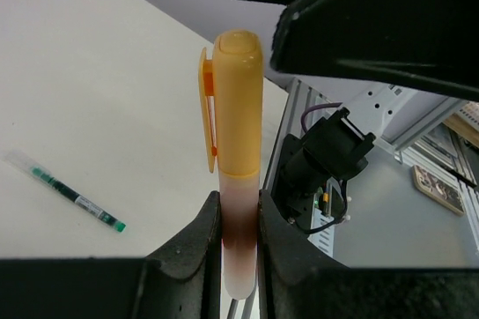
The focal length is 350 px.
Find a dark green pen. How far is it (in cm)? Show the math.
Location: (15, 158)
Edge pixels: (8, 153), (124, 227)
Span in pixels = √((124 - 8)² + (227 - 153)²) = 138 px
Real span ≈ 14.5 cm
Depth = focal length × real span / span in pixels = 350 × 14.5 / 138 = 36.8 cm
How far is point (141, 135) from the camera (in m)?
0.464
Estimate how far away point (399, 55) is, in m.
0.074
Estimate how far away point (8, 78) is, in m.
0.414
